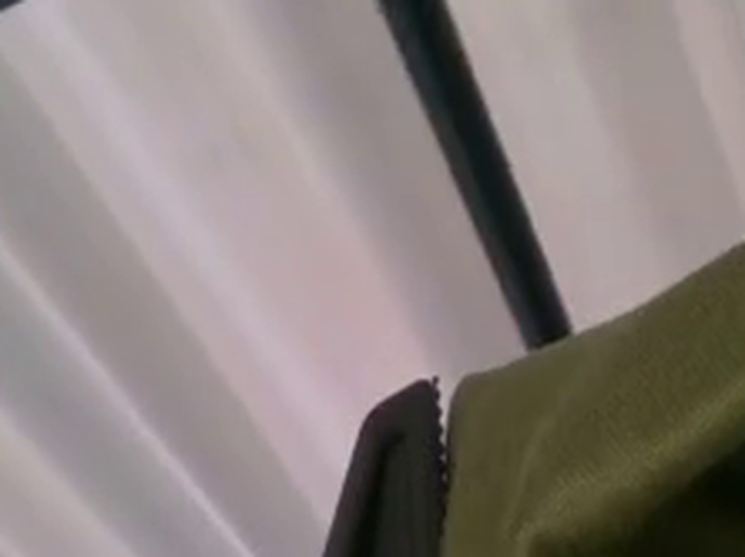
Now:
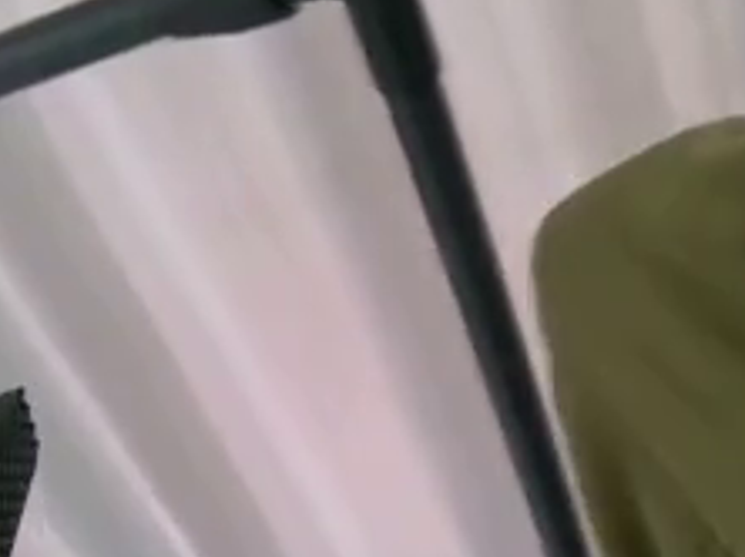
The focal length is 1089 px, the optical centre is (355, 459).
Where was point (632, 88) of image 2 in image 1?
out of view
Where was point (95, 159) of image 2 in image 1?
[75, 99]
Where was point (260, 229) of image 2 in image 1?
[251, 158]
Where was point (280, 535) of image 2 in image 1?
[298, 469]
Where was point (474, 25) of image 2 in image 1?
out of view
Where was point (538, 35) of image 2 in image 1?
out of view
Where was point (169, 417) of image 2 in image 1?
[176, 360]
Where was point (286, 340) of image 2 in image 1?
[288, 271]
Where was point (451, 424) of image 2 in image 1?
[463, 343]
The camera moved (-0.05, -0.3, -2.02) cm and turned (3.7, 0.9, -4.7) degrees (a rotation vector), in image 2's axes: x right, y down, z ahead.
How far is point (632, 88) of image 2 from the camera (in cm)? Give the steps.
In image 1: out of view, so can't triangulate
Depth ≈ 105.3 cm
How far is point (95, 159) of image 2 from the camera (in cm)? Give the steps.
In image 1: (75, 99)
Lens distortion: small
With the camera's turn undone = (75, 99) rotated by (-3.7, -0.9, 4.7) degrees = (90, 152)
Disparity in y = 152 − 159 = -7 px, too small to triangulate
Depth ≈ 120.4 cm
